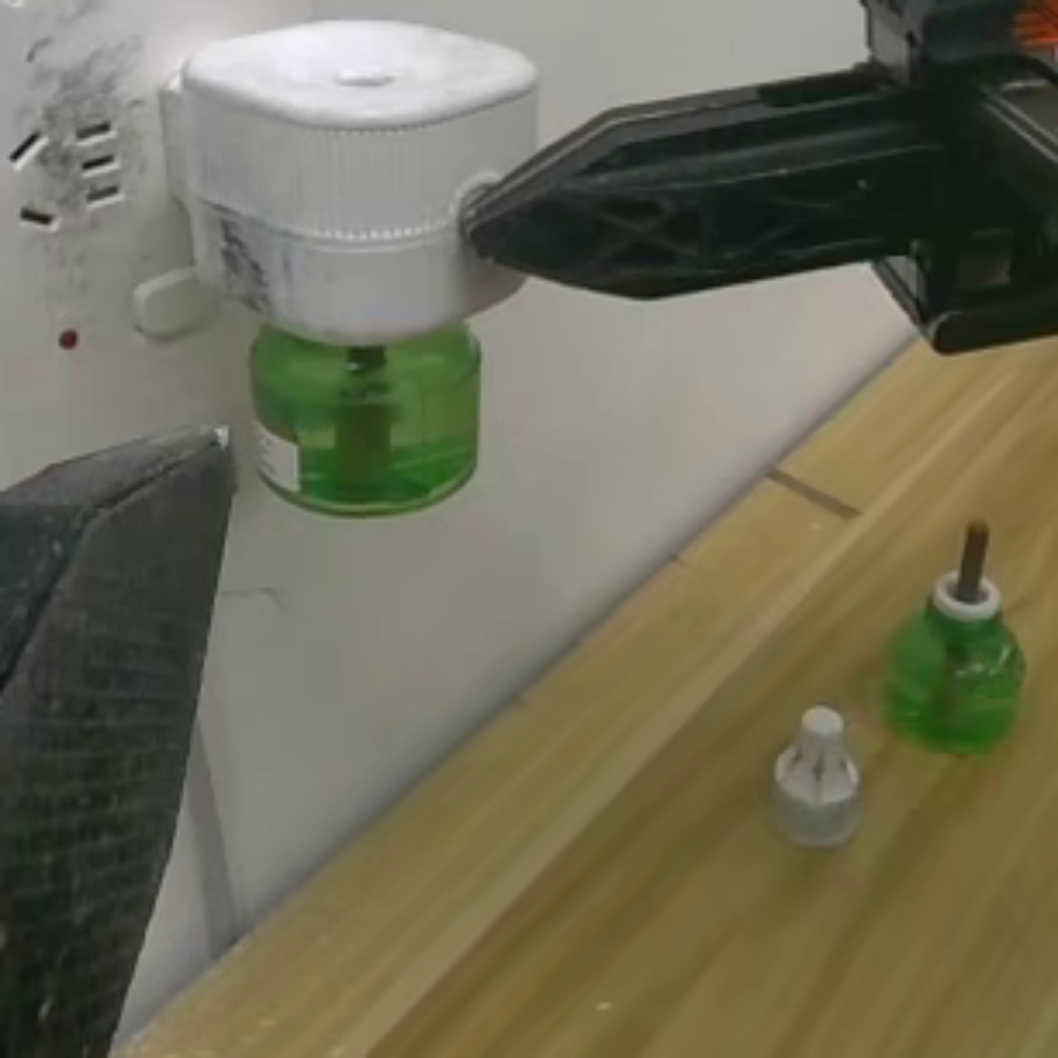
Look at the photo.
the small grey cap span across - 1 inch
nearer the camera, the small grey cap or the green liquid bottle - the green liquid bottle
